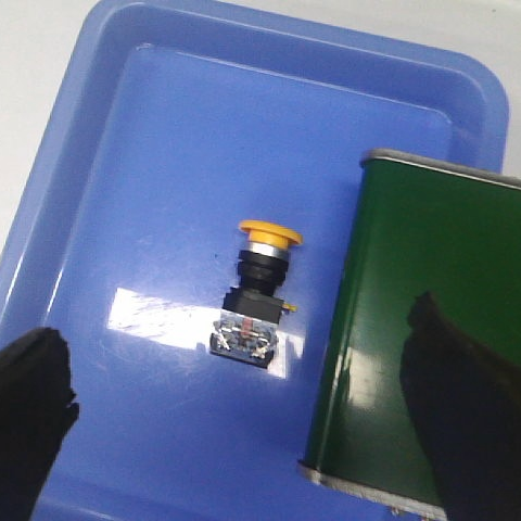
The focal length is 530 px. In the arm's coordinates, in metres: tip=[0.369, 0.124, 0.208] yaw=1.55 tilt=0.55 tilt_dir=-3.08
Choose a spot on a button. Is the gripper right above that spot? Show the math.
Button: pixel (258, 292)
Going straight down, the gripper lands at: (241, 362)
Error right in the picture: about 0.008 m
Error up in the picture: about 0.036 m
Picture right, in the arm's axes = (cos(yaw), sin(yaw)) = (cos(1.55), sin(1.55)) = (0.021, 1.000)
Picture up, in the arm's axes = (-sin(yaw), cos(yaw)) = (-1.000, 0.021)
Move = error right * picture right + error up * picture up = 0.008 * (0.021, 1.000) + 0.036 * (-1.000, 0.021) = (-0.036, 0.009) m
New position = tip + move = (0.369, 0.124) + (-0.036, 0.009) = (0.333, 0.133) m
Length of the move = sqrt((-0.036)^2 + 0.009^2) = 0.037 m
Lined up (within 0.02 m)? 0.037 >= 0.02, so no
